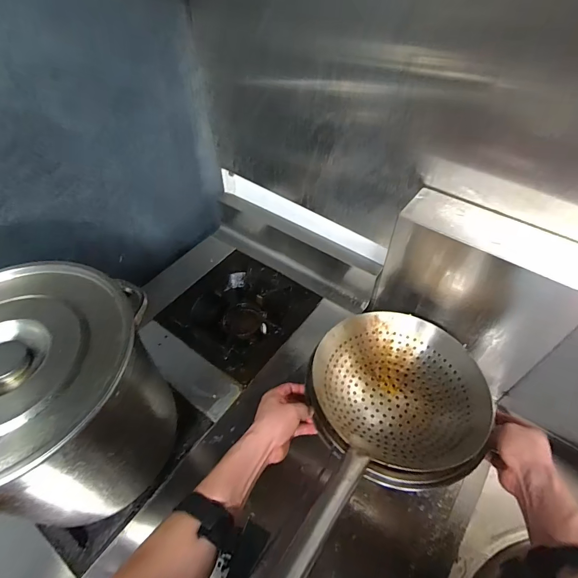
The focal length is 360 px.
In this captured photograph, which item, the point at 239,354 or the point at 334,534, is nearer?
the point at 334,534

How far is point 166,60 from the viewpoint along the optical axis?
813 mm

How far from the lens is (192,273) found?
94.7 cm

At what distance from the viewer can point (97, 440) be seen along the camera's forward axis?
1.441 ft

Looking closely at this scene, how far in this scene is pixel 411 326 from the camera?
2.171 feet

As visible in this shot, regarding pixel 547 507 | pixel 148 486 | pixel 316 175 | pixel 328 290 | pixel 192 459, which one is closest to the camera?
pixel 547 507

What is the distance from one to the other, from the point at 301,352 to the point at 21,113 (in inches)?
28.38

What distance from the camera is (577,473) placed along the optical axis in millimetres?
713

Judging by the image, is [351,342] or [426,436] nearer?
[426,436]

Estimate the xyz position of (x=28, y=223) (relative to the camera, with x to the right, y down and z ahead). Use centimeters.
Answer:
(-54.2, -13.5, 74.1)

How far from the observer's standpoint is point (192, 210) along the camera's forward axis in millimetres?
1014

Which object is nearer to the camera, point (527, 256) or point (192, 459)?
point (527, 256)

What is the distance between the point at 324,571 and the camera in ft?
1.791

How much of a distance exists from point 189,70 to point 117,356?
2.366ft

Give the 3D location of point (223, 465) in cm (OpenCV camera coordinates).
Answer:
(-8.4, 22.7, 45.8)

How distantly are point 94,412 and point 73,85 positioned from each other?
67.4cm

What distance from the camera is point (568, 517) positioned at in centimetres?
36.9

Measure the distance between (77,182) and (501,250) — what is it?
849 millimetres

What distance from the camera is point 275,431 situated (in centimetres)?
49.3

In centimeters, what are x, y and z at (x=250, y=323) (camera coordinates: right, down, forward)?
(-10.1, 8.9, 92.3)

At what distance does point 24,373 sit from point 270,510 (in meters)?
0.434

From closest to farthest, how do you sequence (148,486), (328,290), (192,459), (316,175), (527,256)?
(527,256) < (148,486) < (192,459) < (316,175) < (328,290)

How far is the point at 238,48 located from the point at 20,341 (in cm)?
66.8
